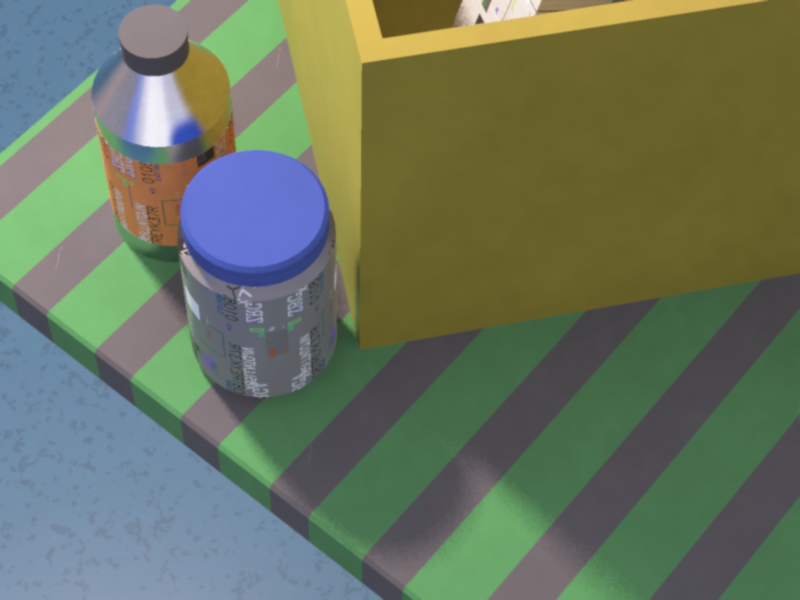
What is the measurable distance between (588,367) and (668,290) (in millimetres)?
57

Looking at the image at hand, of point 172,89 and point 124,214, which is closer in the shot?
point 172,89

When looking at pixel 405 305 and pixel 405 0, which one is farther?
pixel 405 0

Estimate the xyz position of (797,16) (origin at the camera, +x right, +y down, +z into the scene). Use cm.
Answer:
(15.9, -11.3, 77.3)

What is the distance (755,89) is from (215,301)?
0.247 meters

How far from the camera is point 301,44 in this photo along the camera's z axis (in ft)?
3.128

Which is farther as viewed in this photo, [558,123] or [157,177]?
[157,177]

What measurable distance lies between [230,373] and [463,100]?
194 mm

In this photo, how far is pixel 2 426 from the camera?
173.3cm

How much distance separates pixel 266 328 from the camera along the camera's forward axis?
0.852 m

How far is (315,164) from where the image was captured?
98.2 cm

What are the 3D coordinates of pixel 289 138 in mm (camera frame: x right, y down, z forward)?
(-57, -83, 990)

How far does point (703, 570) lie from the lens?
0.871 metres

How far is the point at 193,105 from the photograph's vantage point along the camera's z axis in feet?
2.839

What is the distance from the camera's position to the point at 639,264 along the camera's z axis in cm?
91.4

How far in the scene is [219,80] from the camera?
2.884ft

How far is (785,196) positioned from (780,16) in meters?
0.138
